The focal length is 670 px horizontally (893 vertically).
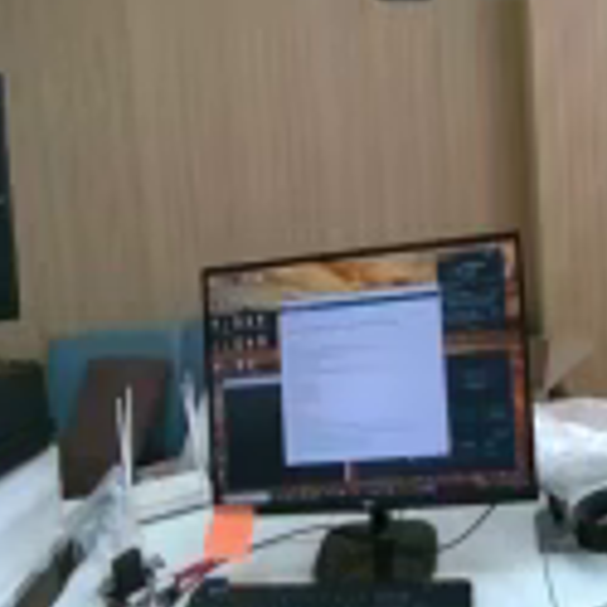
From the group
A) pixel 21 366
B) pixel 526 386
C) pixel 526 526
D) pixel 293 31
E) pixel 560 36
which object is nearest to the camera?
pixel 526 386

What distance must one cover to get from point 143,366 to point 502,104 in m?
1.63

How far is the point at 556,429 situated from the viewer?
1.07 metres

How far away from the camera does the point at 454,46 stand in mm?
2599

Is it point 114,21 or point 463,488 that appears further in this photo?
point 114,21

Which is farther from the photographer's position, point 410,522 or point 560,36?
point 560,36

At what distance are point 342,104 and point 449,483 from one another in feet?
5.96

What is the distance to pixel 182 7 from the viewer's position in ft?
8.85

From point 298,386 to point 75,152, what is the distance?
2.01 meters

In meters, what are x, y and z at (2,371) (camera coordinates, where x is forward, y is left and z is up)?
(1.296, 0.556, -0.093)

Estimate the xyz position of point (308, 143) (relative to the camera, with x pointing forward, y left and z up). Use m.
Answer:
(2.696, -0.023, 0.492)

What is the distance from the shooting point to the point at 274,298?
112.4 cm

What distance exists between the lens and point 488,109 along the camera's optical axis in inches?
102.57

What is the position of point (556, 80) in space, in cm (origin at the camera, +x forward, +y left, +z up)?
(236.6, -93.6, 62.5)

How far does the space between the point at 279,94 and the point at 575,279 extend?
128.5 cm

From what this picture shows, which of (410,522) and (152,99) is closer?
(410,522)

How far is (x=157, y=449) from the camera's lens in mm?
2692

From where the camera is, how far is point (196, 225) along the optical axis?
2775mm

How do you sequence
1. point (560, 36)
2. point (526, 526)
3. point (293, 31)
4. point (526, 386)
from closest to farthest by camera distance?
point (526, 386)
point (526, 526)
point (560, 36)
point (293, 31)

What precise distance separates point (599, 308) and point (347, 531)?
164.7 cm

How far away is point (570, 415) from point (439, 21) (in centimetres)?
177.7

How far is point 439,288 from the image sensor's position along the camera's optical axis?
105.1cm

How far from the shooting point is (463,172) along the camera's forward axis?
2.64 metres
